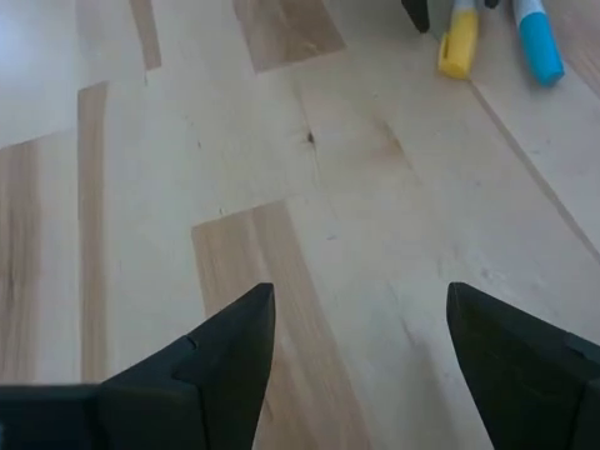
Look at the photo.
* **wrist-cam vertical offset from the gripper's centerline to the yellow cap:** Up: 69 mm
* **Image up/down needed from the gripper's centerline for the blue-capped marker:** Up
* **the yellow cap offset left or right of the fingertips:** Right: 50 mm
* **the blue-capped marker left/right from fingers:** Right: 84 mm
